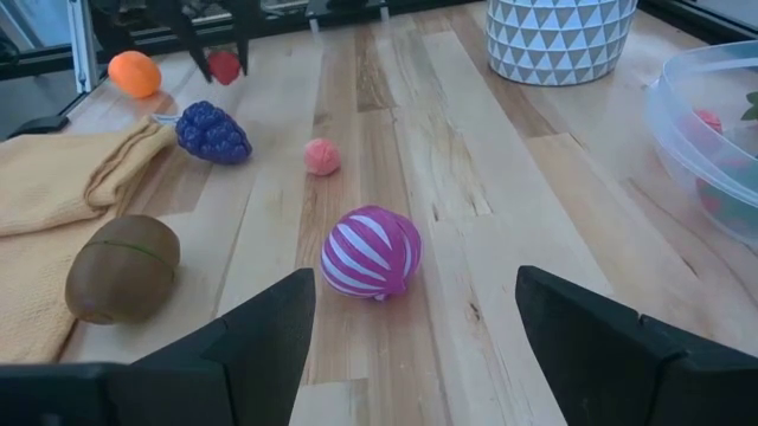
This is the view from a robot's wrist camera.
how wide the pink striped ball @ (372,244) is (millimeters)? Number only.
47
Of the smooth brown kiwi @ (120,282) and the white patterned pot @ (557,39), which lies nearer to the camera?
smooth brown kiwi
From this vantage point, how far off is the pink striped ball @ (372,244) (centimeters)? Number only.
18.7
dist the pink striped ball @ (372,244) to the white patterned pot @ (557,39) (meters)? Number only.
0.268
